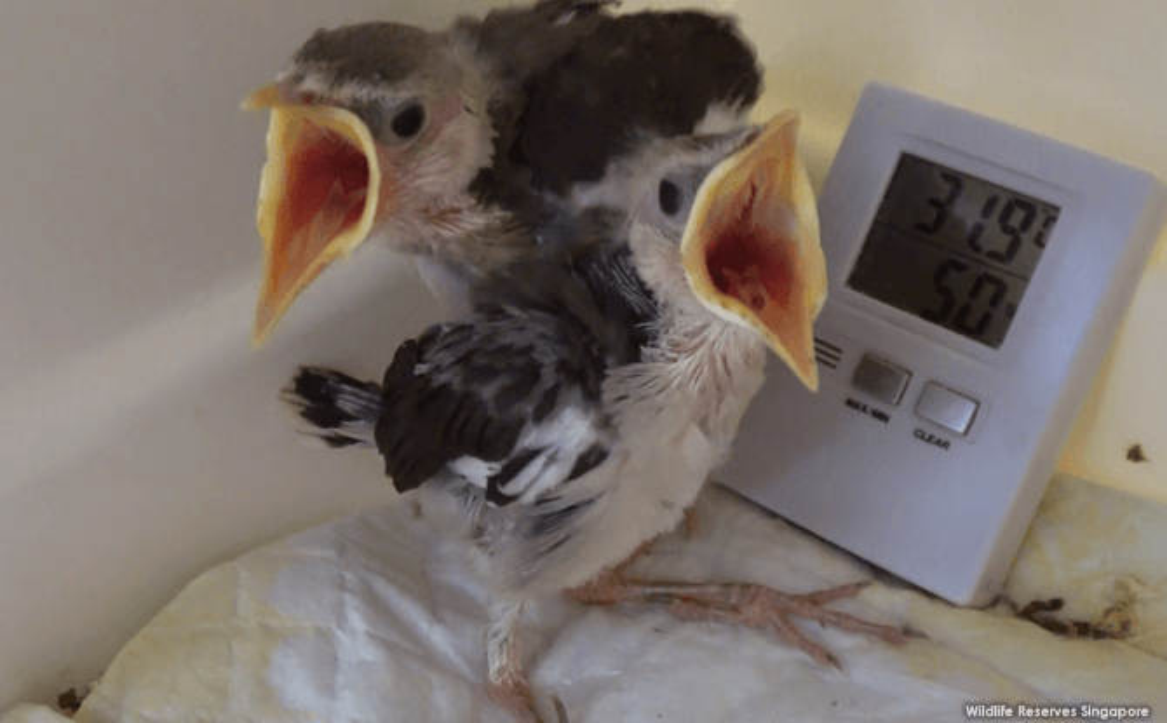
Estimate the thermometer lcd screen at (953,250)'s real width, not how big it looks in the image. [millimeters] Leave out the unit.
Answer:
36
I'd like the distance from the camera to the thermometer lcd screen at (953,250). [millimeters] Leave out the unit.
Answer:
261
